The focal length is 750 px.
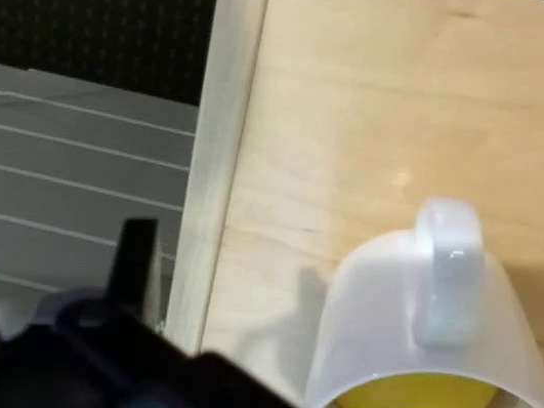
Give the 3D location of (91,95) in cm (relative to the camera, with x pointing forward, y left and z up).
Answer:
(93.5, 22.8, 13.7)

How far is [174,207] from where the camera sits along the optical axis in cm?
76.0

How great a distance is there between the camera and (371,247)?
341mm

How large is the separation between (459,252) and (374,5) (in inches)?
3.94

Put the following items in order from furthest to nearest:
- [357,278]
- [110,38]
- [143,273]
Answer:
[110,38] → [357,278] → [143,273]

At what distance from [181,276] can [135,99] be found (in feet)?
2.014

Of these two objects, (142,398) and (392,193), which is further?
(392,193)

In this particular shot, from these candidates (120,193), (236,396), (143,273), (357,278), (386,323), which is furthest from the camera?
(120,193)

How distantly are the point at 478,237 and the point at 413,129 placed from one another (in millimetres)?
63

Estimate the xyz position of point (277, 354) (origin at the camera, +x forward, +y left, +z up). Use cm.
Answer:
(38.9, -0.2, -7.6)

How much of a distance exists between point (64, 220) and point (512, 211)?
1.581 feet

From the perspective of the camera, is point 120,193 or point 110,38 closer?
point 120,193

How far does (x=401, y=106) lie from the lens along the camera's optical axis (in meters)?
0.313

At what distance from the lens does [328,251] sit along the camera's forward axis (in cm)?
35.4

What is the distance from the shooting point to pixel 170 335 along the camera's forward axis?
393mm

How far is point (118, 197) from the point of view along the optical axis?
75.8cm

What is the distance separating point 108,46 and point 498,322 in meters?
0.939

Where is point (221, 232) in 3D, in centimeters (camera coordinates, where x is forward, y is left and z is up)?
(35.7, 2.4, -1.3)

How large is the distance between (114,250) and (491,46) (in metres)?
0.463

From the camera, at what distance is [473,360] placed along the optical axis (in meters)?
0.265

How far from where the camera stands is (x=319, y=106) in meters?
0.317

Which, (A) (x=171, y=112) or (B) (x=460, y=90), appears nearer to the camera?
(B) (x=460, y=90)

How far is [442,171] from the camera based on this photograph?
0.326 m
